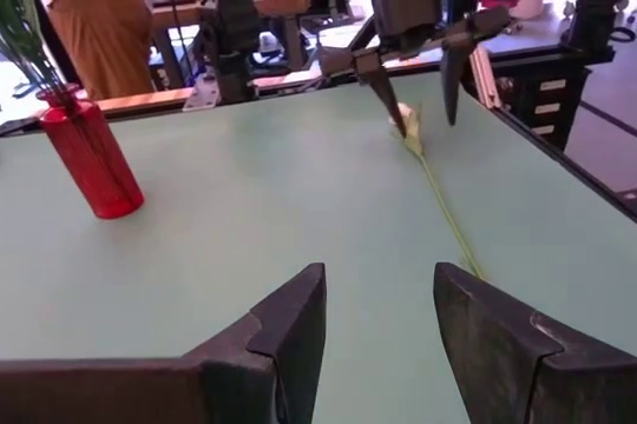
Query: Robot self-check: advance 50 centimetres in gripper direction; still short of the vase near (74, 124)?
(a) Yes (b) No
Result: (b)
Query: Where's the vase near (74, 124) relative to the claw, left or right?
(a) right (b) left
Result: (b)
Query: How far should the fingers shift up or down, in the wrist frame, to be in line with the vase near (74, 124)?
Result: up: 1.6 centimetres
